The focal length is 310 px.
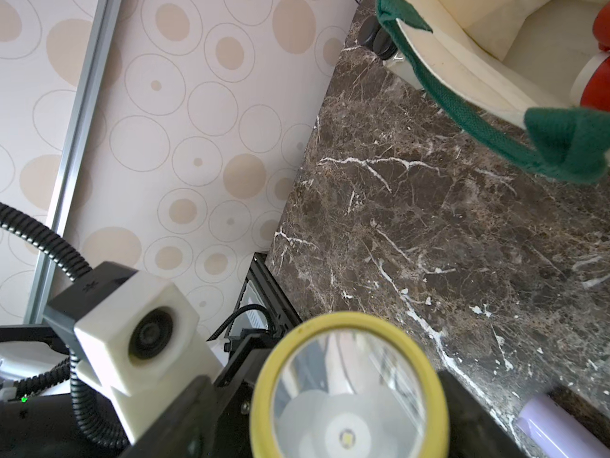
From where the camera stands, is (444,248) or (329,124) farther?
(329,124)

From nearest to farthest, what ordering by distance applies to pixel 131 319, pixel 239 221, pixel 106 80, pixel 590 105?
pixel 131 319 < pixel 590 105 < pixel 106 80 < pixel 239 221

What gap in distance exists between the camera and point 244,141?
0.724 meters

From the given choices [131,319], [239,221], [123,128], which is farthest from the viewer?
[239,221]

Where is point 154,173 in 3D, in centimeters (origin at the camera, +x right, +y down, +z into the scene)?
(-31.1, -11.0, 66.7)

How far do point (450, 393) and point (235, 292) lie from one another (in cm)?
83.2

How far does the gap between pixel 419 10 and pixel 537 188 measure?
212mm

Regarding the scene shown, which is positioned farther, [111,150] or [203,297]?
[203,297]

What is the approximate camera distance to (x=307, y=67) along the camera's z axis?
2.362ft

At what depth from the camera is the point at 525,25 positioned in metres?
0.328

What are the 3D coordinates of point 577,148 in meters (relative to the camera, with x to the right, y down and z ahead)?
(0.104, -0.029, 0.112)

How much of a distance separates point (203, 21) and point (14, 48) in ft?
0.978

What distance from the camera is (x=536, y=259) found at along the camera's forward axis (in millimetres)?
309

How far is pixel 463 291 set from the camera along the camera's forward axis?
0.367 meters

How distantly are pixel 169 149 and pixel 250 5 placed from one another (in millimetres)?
320

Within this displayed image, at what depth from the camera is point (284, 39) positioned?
67.3 centimetres

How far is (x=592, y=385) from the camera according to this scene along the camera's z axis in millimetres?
262

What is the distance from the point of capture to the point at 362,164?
554 mm

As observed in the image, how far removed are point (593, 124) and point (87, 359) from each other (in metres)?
0.202

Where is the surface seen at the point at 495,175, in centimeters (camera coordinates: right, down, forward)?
(22.6, -6.0, 35.5)

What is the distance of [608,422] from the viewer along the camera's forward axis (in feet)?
0.825

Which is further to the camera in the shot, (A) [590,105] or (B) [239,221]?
(B) [239,221]

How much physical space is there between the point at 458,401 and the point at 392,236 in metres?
0.404
